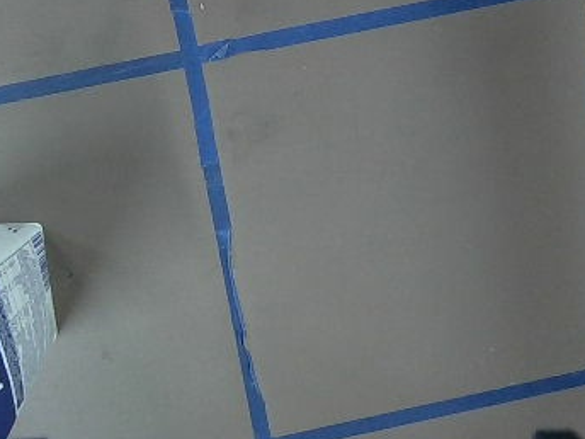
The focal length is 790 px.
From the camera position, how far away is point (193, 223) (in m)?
0.451

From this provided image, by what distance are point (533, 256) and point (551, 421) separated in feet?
0.347

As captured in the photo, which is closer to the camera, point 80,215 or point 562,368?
point 80,215

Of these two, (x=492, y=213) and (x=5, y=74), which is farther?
(x=492, y=213)

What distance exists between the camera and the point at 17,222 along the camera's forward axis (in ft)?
1.434

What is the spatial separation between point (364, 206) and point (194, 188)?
9.9 cm

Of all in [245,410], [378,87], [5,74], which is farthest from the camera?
[245,410]

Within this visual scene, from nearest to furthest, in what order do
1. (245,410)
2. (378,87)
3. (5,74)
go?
(5,74) → (378,87) → (245,410)

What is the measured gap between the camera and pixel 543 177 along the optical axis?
474 mm

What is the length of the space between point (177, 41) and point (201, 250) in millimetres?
120

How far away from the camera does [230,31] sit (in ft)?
1.415

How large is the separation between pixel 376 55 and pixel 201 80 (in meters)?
0.100

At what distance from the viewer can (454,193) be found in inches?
18.45

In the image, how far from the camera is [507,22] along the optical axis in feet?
1.484

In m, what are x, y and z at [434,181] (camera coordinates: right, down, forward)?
(0.082, -0.022, 0.465)

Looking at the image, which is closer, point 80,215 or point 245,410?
point 80,215

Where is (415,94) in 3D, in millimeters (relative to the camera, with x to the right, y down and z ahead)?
(70, -71, 453)

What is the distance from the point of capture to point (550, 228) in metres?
0.481

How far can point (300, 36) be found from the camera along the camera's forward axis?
1.434ft

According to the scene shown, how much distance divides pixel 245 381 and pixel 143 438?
2.72 inches

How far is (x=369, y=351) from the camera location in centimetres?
48.1

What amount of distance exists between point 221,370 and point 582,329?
21.8 centimetres

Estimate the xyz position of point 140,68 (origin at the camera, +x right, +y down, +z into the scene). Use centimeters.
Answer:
(-8.4, -8.3, 42.8)
